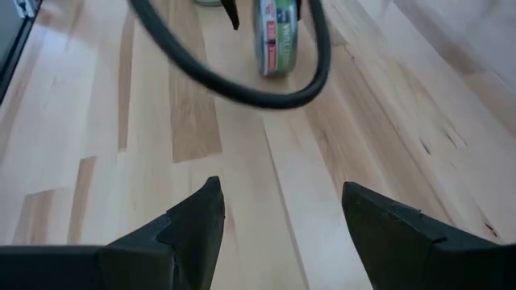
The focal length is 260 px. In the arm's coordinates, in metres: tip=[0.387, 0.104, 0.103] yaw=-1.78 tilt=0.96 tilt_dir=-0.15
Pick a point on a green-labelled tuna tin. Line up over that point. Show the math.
Green-labelled tuna tin: at (275, 12)
Where the gripper would land: (288, 250)
Error right in the image ~ -0.002 m
Error up in the image ~ 0.177 m
Image right, in the arm's axes = (cos(yaw), sin(yaw)) = (cos(-1.78), sin(-1.78)) = (-0.208, -0.978)
Image up, in the arm's axes = (-sin(yaw), cos(yaw)) = (0.978, -0.208)
Move = error right * image right + error up * image up = -0.002 * (-0.208, -0.978) + 0.177 * (0.978, -0.208) = (0.174, -0.035) m
Goal = tip + move = (0.387, 0.104) + (0.174, -0.035) = (0.561, 0.069) m
Distance to move = sqrt(0.174**2 + (-0.035)**2) = 0.177 m
Lined up before the move (within 0.02 m)? 0.177 >= 0.02, so no
